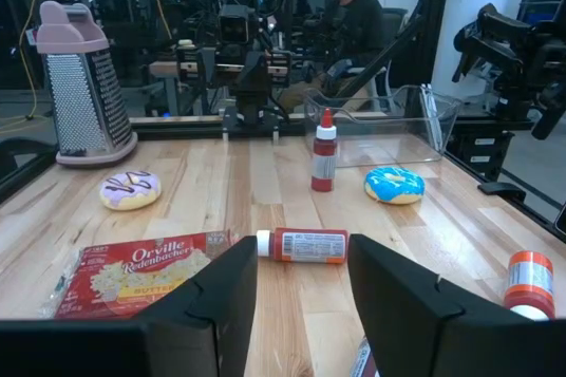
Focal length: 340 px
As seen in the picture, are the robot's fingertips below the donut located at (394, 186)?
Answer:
yes
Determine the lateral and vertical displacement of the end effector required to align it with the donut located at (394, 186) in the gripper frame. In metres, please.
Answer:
right: 0.153 m, then down: 0.101 m
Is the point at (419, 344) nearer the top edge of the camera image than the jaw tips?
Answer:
no
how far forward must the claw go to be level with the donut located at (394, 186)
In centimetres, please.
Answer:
35.2 cm
